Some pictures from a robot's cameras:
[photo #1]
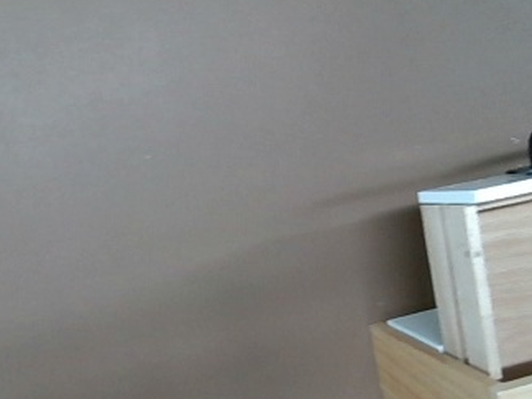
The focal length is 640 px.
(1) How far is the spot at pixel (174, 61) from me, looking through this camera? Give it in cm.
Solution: Somewhere near 56.9 cm.
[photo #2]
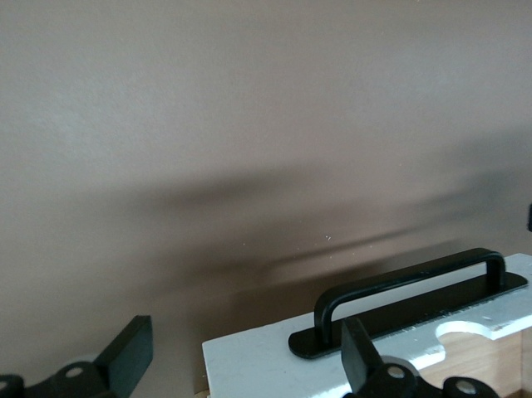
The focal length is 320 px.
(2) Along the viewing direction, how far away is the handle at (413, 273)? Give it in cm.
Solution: The handle at (413, 273) sits about 24.0 cm away.
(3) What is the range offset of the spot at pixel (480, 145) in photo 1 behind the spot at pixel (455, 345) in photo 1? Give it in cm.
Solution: Around 14.8 cm, I think.
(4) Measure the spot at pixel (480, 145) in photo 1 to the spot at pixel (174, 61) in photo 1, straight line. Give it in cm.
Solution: Approximately 30.5 cm.
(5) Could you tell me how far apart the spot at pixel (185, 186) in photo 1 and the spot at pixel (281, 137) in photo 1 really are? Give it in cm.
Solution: Best guess: 10.0 cm.
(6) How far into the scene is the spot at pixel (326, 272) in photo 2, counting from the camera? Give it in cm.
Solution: 38.5 cm from the camera.
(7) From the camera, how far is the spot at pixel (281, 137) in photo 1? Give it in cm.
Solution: Looks like 59.8 cm.
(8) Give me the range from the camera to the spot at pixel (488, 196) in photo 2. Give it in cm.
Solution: It's 45.3 cm away.
